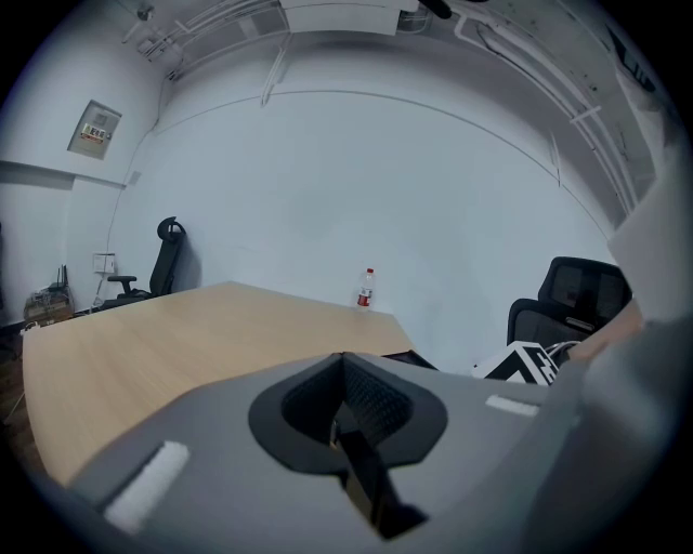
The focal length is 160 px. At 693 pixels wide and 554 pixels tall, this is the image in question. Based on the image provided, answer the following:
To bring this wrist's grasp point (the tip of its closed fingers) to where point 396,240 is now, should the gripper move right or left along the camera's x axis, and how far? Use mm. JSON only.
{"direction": "right", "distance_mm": 273}

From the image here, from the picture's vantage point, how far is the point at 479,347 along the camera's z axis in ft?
2.908

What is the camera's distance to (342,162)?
0.816m

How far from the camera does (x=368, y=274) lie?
0.823 metres

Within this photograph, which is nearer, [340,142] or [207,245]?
[340,142]

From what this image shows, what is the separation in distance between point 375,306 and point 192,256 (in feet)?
4.201

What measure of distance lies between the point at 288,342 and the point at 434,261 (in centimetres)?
82.8

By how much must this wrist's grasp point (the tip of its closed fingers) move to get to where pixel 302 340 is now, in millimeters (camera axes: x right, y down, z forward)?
(-136, 147, 361)

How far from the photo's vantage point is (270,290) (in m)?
0.892

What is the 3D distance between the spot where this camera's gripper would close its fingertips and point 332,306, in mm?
743

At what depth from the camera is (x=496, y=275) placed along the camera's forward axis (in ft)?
2.744

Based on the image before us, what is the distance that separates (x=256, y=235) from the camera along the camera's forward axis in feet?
2.871

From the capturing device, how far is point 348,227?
850 mm

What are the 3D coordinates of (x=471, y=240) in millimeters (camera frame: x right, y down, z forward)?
(760, -204, 825)

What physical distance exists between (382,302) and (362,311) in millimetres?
137

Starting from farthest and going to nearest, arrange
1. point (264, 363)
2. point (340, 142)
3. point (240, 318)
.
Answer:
1. point (340, 142)
2. point (240, 318)
3. point (264, 363)

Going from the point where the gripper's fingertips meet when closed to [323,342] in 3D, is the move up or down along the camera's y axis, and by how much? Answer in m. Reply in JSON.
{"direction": "down", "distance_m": 0.158}

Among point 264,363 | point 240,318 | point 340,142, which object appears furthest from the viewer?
point 340,142

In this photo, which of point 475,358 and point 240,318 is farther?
point 475,358

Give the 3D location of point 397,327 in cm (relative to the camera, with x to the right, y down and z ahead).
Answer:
(24.3, 24.1, 70.6)

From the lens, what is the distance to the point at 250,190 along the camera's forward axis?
2.785 ft

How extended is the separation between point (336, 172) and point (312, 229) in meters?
0.353

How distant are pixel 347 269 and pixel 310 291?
238 millimetres

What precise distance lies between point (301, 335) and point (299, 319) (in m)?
0.124

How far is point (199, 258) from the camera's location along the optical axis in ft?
2.964

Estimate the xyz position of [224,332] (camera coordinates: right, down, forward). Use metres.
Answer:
(-0.349, 0.169, 0.399)
